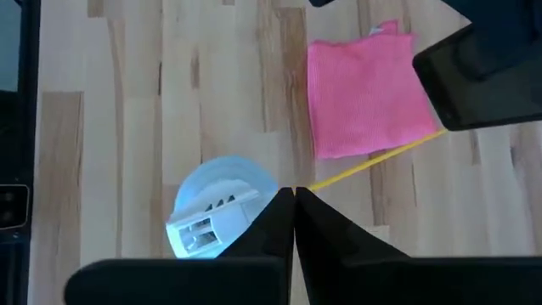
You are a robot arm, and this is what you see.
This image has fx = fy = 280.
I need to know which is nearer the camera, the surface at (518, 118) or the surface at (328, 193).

It's the surface at (518, 118).

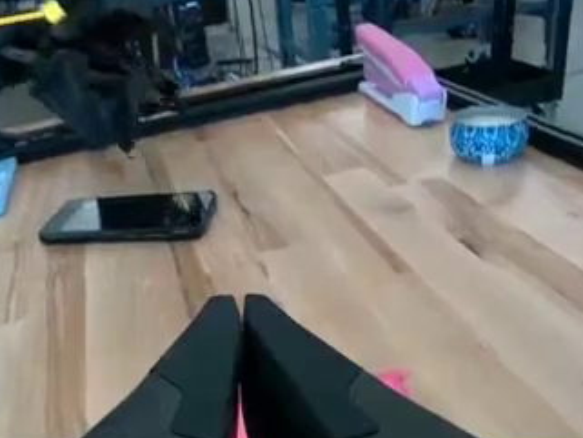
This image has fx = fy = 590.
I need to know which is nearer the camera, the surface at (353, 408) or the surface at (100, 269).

It's the surface at (353, 408).

